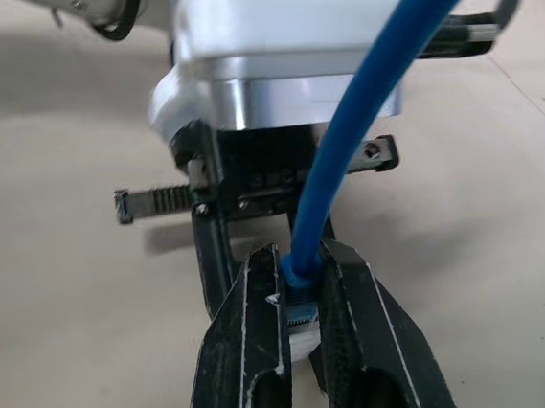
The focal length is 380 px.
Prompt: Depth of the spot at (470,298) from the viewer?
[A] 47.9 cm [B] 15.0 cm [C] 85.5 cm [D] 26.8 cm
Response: [B] 15.0 cm

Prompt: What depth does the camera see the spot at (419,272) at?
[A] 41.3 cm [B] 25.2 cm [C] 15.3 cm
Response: [C] 15.3 cm

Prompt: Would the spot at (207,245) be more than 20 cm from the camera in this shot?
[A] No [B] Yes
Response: [A] No

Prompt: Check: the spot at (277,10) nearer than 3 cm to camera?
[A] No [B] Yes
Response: [A] No

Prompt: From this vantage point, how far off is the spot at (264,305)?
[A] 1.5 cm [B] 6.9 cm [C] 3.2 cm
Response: [B] 6.9 cm

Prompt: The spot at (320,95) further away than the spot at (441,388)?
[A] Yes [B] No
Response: [A] Yes

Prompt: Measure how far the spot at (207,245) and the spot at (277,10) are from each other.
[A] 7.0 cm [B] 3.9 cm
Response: [A] 7.0 cm

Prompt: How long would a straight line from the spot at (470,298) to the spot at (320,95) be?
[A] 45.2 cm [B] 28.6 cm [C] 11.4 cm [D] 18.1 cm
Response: [C] 11.4 cm

